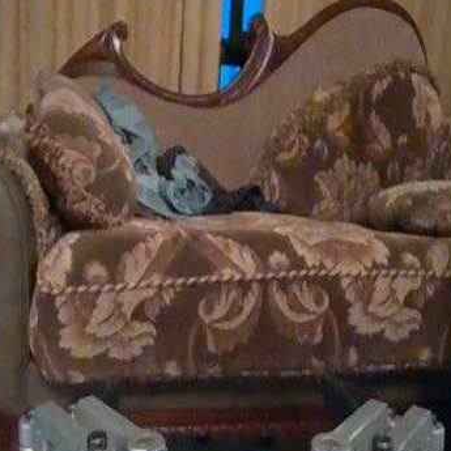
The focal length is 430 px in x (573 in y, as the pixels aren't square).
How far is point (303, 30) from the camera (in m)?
1.818
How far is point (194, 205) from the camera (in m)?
1.401
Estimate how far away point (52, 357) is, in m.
0.831
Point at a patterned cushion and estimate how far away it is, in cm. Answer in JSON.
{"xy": [361, 136], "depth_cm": 156.3}
